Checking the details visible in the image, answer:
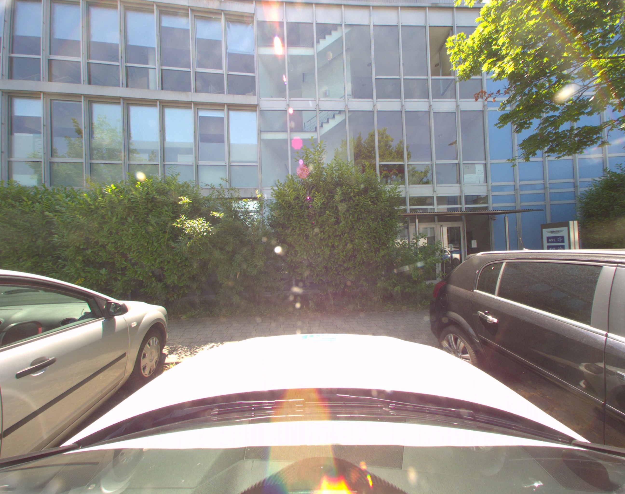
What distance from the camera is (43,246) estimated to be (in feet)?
16.7

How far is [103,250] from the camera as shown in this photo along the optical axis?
4.93 meters

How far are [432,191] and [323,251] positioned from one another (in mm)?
6970

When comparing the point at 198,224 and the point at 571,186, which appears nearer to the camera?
the point at 198,224

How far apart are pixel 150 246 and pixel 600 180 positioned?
1383 centimetres

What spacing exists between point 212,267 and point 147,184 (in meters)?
2.31

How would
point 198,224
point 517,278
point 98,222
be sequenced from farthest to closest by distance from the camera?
1. point 98,222
2. point 198,224
3. point 517,278

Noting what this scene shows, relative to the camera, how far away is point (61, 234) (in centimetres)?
540

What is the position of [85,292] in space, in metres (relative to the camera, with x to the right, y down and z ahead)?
(-1.99, 0.40, 2.02)

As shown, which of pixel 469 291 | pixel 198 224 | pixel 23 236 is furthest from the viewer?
pixel 23 236

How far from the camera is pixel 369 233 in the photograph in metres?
5.45

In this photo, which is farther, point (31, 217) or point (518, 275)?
point (31, 217)

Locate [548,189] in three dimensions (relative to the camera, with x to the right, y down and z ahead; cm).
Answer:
(982, -233, 992)

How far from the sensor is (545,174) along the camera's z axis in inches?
391

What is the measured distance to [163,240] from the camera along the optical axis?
4777mm

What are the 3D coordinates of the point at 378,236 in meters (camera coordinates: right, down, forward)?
(1.46, -0.21, 5.53)

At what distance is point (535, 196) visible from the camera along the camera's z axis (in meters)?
9.96

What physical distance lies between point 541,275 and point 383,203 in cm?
432

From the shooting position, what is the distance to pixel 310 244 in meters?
5.31

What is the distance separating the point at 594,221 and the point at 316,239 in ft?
30.7

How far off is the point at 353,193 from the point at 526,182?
31.5 ft

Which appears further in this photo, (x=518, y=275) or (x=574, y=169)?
(x=574, y=169)

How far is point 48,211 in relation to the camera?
208 inches
